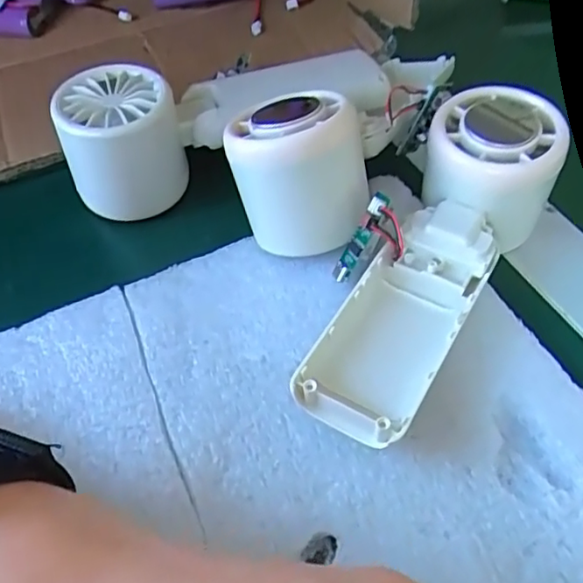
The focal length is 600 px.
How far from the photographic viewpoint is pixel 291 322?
24.9cm

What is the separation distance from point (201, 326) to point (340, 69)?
17.6cm

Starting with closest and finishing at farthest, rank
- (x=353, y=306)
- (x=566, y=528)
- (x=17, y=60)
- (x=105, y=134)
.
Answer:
(x=566, y=528)
(x=353, y=306)
(x=105, y=134)
(x=17, y=60)

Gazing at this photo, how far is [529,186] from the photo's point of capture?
24.7 cm

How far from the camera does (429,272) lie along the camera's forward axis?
244 millimetres

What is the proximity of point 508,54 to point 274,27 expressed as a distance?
6.66 inches

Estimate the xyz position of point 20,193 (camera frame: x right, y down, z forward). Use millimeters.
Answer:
(-145, -52, 321)

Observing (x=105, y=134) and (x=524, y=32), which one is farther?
(x=524, y=32)

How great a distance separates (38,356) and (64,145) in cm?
9.5

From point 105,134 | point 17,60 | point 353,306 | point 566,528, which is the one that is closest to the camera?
point 566,528

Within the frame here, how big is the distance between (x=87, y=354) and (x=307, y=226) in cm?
10.8

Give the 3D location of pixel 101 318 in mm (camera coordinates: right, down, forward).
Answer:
(-81, 11, 254)

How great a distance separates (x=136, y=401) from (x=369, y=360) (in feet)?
0.298

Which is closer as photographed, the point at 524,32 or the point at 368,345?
the point at 368,345

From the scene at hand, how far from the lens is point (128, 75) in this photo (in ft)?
0.922

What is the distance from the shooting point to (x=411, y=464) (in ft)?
0.696

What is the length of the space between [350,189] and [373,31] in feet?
0.598

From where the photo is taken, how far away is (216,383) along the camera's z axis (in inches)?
9.20

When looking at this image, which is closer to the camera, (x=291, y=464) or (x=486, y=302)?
(x=291, y=464)

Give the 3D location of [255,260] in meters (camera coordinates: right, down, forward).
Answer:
(-0.016, -0.014, 0.269)

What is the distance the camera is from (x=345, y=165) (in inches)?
9.30

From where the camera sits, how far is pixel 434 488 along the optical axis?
0.207 m

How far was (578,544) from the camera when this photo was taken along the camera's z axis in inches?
7.64
